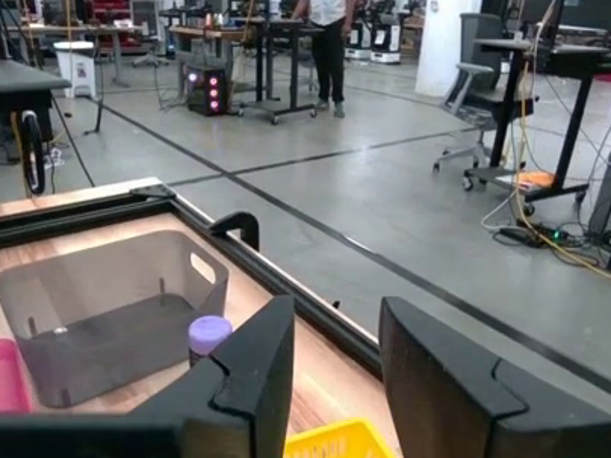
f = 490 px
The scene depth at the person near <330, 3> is 15 ft.
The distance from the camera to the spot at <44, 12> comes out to 18 ft.
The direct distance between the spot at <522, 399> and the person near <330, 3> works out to 17 ft.
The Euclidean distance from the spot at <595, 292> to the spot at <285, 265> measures 5 ft.
